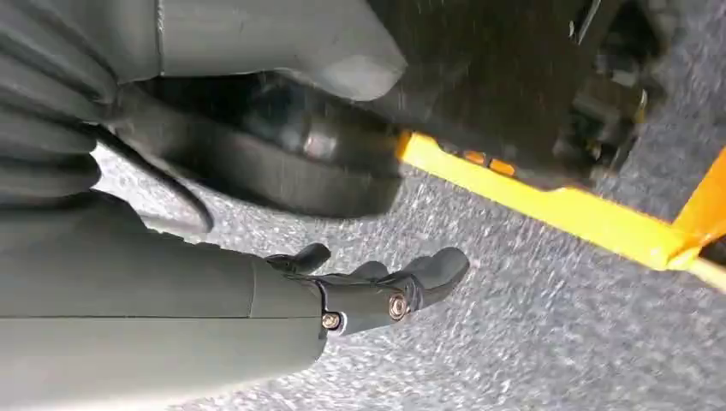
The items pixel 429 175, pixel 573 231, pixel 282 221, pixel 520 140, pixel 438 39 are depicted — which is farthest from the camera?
pixel 282 221

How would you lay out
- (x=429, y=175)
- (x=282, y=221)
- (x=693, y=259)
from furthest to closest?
(x=282, y=221) → (x=429, y=175) → (x=693, y=259)

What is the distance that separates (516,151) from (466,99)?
0.044m

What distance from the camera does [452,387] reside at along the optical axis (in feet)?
2.301

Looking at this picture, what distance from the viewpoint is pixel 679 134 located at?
0.526 m

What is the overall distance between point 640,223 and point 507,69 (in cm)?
54.2

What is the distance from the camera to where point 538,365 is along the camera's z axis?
2.039 feet

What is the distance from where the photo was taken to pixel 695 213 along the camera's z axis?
1.692ft

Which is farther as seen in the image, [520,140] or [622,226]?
[622,226]

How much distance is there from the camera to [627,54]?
0.683 feet

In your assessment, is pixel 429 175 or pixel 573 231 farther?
pixel 429 175

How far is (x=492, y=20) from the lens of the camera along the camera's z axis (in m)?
0.136

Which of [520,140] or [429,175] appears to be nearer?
[520,140]

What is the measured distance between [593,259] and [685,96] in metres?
0.266

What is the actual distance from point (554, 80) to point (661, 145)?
0.515m

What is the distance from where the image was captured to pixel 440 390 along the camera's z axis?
714 mm

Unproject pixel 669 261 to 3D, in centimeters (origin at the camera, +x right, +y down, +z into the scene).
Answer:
(44.2, 7.7, 52.8)

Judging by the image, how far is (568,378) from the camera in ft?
1.963

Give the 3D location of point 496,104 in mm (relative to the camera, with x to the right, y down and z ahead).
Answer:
(55, -43, 153)

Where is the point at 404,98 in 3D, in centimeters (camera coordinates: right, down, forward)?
(1.5, -3.9, 13.2)

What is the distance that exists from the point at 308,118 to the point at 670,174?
0.614m

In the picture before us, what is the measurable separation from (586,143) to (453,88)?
0.376 feet

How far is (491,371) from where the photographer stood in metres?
0.663
